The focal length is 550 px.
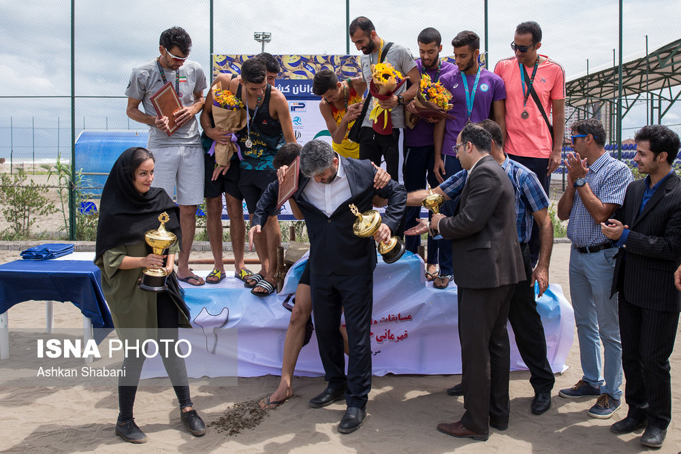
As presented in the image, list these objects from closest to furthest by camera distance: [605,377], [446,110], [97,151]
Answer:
[605,377] < [446,110] < [97,151]

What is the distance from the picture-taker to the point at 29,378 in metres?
4.75

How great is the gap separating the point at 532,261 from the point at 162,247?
2985 mm

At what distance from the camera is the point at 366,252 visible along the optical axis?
12.6 feet

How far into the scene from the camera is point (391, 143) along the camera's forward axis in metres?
5.04

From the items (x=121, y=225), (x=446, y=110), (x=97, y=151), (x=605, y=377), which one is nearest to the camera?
(x=121, y=225)

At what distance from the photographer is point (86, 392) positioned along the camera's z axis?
14.6ft

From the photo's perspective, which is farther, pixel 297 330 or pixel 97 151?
pixel 97 151

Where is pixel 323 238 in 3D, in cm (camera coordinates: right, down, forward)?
(-12, 8, 383)

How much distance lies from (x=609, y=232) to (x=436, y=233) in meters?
1.09

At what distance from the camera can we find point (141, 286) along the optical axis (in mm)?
3332

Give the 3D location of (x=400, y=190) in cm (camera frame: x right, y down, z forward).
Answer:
(42, -26, 386)

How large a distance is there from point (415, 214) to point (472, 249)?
2.07 m

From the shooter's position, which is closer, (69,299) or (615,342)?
(615,342)

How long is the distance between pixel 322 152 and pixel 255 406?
2.03m

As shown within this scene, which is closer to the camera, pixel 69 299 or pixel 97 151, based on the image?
pixel 69 299

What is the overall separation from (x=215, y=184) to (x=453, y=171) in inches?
88.1

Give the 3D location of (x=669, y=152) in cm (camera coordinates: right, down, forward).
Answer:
(207, -47, 342)

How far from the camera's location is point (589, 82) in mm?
18750

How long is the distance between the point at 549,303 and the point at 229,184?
10.1 ft

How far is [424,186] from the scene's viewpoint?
17.2 feet

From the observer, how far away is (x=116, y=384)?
464 cm

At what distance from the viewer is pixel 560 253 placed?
9945 millimetres
